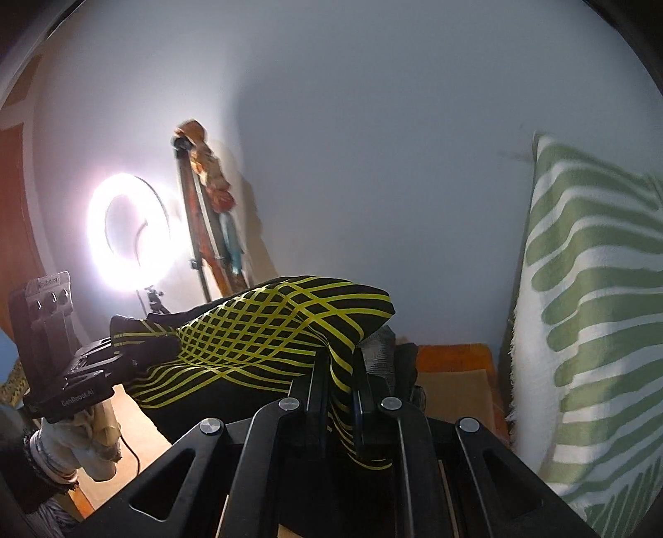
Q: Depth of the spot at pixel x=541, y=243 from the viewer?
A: 27.2 cm
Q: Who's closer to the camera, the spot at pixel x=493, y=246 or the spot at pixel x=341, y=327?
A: the spot at pixel x=341, y=327
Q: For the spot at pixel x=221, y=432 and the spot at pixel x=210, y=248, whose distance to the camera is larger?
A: the spot at pixel x=210, y=248
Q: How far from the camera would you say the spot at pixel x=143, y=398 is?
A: 14.2 cm
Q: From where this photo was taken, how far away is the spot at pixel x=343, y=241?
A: 45.1 cm
